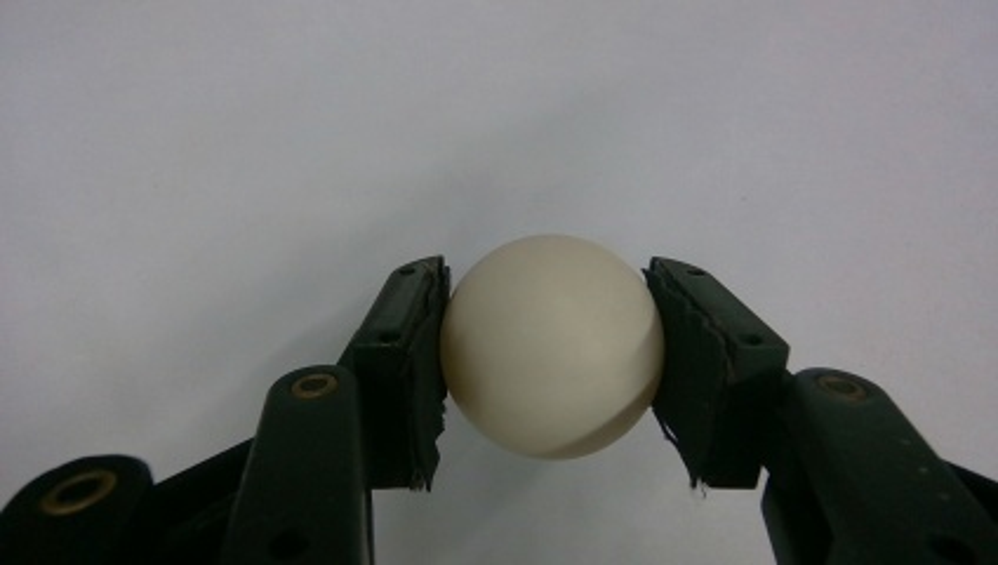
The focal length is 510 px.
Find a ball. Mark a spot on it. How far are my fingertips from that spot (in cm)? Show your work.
Where the fingertips would meet: pixel (542, 316), depth: about 11.4 cm
Ball: pixel (551, 340), depth: about 7.5 cm
Forward = object depth - fingertip depth = 7.5 - 11.4 = -3.9 cm
Right of the fingertips: about -0.2 cm
Down from the fingertips: about 0.1 cm
Straight-line distance = sqrt(forward^2 + right^2 + down^2) = sqrt((-3.9)^2 + (-0.2)^2 + 0.1^2) = 3.9 cm
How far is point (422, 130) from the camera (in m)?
0.176
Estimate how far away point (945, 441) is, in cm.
14.6
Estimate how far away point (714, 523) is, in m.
0.140
